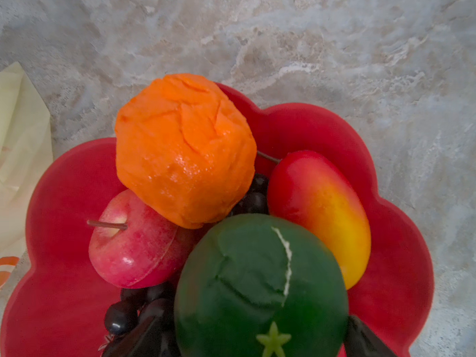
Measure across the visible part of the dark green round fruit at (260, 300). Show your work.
Real size ≈ 6.8 cm
Opposite edges: (175, 300), (347, 300)
Apparent size = 347 − 175 = 172 px
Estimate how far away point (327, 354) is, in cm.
8.2
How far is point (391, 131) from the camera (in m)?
0.194
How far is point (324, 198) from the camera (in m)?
0.121
